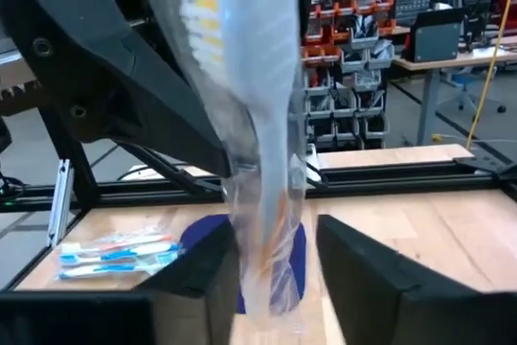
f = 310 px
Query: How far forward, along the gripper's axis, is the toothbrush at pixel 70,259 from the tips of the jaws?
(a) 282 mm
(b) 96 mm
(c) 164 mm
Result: a
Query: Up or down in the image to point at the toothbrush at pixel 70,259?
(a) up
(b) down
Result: b
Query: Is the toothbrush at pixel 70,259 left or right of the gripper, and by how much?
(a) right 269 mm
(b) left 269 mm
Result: b
